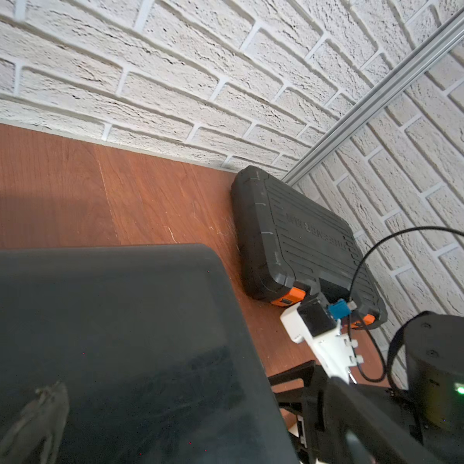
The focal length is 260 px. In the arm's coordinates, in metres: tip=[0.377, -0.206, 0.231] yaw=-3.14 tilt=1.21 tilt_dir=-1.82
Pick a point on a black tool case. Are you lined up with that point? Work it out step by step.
Black tool case: at (301, 253)
Where the gripper would land if lowered vertically: (157, 400)
Gap right in the image ≈ 0.314 m
Gap up in the image ≈ 0.257 m
Image right, in the arm's axes = (cos(yaw), sin(yaw)) = (cos(-3.14), sin(-3.14)) = (-1.000, -0.002)
Image up, in the arm's axes = (-sin(yaw), cos(yaw)) = (0.002, -1.000)
Move = gap right × image right + gap up × image up = 0.314 × (-1.000, -0.002) + 0.257 × (0.002, -1.000) = (-0.313, -0.258) m
Goal = tip + move = (0.377, -0.206) + (-0.313, -0.258) = (0.064, -0.464) m
Distance to move = √((-0.313)² + (-0.258)²) = 0.406 m
Lined up (within 0.02 m)? 0.406 ≥ 0.02, so no
